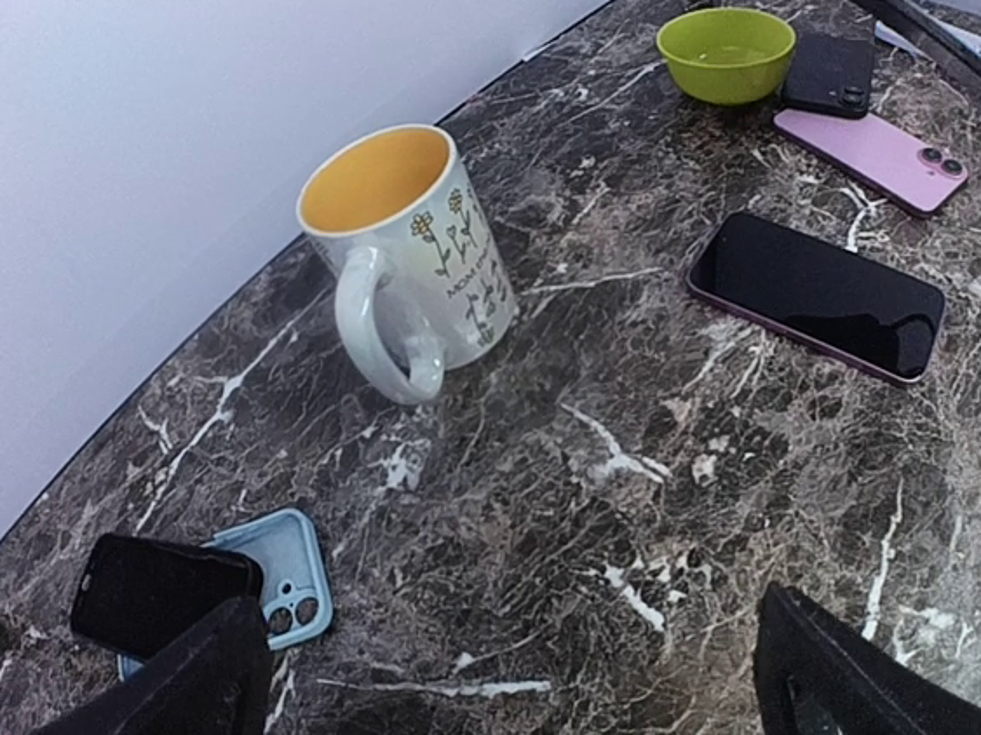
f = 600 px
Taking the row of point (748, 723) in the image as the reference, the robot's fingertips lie above it.
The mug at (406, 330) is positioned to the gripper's left.
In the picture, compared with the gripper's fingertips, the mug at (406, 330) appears higher.
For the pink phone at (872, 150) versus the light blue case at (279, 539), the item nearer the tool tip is the light blue case.
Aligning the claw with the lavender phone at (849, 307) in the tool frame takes 186 millimeters to the right and 24 millimeters down.
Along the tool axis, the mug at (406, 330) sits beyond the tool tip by 220 millimeters.
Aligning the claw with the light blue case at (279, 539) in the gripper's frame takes 126 millimeters to the left and 148 millimeters down.
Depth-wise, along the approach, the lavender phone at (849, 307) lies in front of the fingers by 204 millimeters.
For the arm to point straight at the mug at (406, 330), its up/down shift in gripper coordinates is 45 millimeters down.
